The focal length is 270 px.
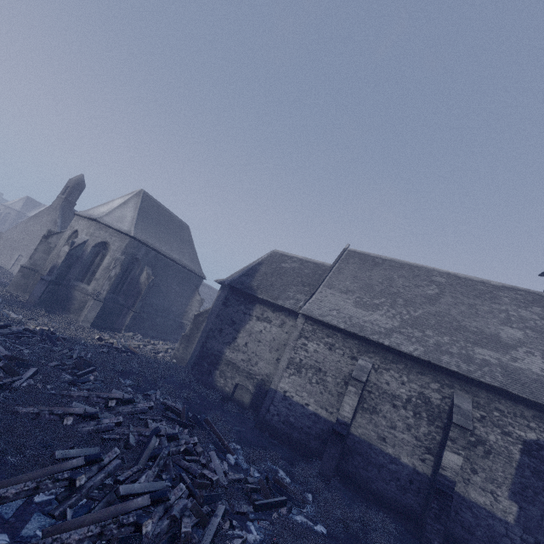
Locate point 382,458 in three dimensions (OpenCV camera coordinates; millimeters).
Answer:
(5161, 8681, 12656)

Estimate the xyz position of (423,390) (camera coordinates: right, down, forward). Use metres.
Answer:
(7.25, 5.67, 13.00)

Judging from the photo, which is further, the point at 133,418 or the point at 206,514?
the point at 133,418

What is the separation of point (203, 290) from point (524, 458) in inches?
1930

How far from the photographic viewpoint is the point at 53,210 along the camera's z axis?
30.6 metres

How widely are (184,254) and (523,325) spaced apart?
86.9 feet

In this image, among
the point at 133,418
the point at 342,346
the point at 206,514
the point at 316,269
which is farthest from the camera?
the point at 316,269

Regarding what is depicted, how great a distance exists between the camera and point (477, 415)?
1196 centimetres

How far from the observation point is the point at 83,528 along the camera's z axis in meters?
5.10

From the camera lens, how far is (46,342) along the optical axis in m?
13.7

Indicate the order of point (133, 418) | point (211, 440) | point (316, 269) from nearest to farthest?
1. point (133, 418)
2. point (211, 440)
3. point (316, 269)

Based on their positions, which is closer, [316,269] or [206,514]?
[206,514]

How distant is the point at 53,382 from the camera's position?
10336 millimetres

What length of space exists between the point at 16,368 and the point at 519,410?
2025cm

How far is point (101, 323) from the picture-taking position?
21469 mm

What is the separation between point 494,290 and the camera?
16.2m

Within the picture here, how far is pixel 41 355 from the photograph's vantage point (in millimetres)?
11805

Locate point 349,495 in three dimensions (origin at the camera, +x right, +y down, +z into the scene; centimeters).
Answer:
(348, 998, 1217)

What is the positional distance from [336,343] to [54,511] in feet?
41.5

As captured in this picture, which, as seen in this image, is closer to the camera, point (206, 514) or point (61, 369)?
point (206, 514)

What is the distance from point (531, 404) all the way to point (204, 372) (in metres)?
17.0

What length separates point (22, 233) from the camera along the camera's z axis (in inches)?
1227

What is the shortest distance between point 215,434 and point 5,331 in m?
10.7
